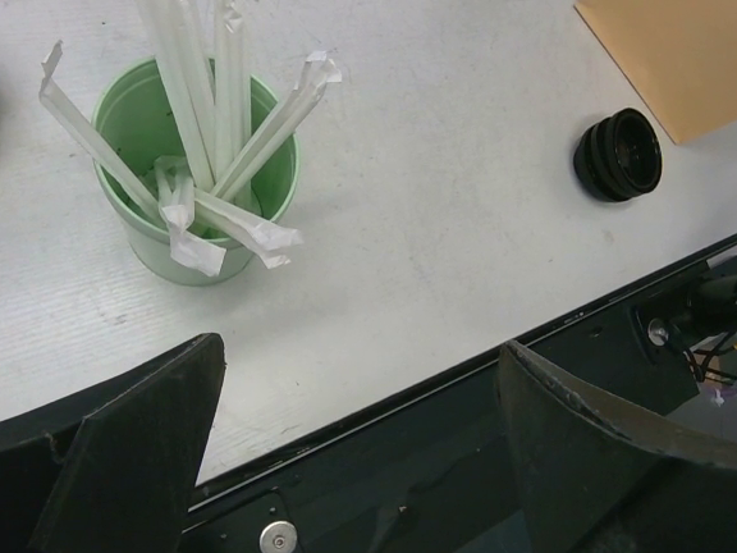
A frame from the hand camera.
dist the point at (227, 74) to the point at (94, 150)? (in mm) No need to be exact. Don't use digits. Seventy-seven millimetres
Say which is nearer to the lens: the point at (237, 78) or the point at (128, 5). The point at (237, 78)
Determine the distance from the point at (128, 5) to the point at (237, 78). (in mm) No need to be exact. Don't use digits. Two hundred twenty-six millimetres
